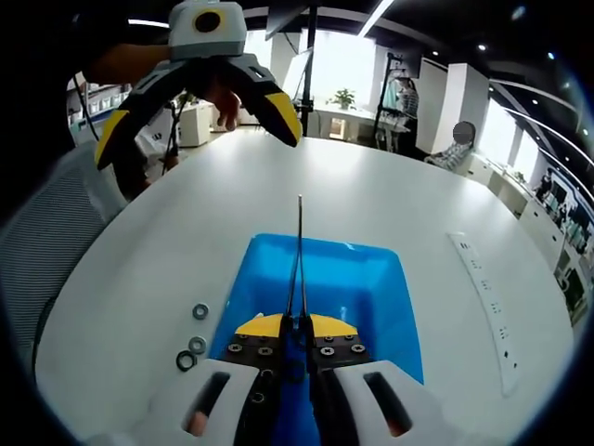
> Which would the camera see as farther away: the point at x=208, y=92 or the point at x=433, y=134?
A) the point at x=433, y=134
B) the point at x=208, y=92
A)
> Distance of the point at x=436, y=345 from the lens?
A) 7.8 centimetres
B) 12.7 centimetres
B)
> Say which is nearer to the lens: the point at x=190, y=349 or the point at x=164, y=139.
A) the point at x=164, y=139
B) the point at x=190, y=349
B)
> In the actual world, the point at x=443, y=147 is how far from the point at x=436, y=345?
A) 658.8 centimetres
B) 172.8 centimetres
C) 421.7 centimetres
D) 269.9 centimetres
C)
